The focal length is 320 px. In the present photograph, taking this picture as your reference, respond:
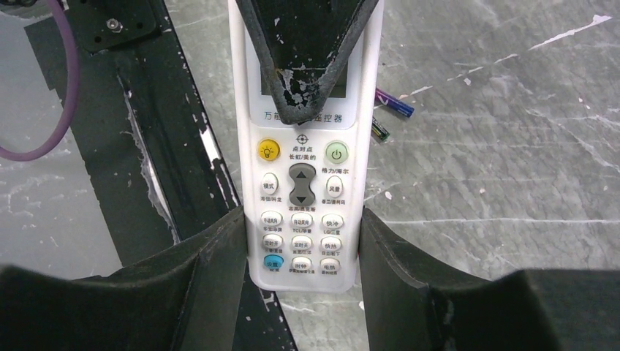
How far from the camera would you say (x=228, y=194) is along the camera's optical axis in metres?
0.298

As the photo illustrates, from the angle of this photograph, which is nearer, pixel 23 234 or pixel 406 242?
pixel 406 242

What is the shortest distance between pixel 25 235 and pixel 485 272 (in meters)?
0.429

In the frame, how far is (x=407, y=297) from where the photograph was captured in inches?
2.62

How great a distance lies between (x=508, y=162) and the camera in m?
0.316

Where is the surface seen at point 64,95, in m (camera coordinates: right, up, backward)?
(-0.233, 0.073, -0.292)

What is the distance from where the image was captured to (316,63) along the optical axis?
3.76 inches

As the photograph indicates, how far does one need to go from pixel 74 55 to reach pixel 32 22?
123 millimetres

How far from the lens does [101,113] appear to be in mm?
292

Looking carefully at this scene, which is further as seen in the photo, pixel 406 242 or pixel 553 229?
pixel 553 229

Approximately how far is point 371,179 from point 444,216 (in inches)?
3.17

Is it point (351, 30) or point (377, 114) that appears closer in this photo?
point (351, 30)

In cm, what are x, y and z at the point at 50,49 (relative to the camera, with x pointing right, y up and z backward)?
(-24.9, 11.7, -29.4)

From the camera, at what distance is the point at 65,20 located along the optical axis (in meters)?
0.227

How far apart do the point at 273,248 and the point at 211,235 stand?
37 mm

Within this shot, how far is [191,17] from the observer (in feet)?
1.015

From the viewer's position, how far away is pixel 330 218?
0.126m
